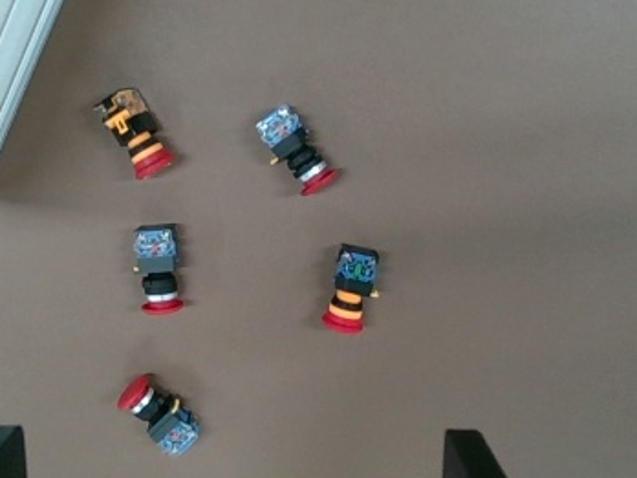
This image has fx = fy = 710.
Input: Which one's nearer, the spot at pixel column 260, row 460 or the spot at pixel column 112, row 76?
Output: The spot at pixel column 112, row 76.
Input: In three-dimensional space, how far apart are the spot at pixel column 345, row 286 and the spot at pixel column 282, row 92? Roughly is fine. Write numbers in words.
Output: Eighteen centimetres.
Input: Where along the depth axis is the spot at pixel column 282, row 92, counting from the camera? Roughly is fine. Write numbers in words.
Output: Sixty-two centimetres.
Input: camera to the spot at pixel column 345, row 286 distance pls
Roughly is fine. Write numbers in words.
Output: Sixty-four centimetres.
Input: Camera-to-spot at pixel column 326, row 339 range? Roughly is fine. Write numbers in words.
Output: Sixty-eight centimetres.
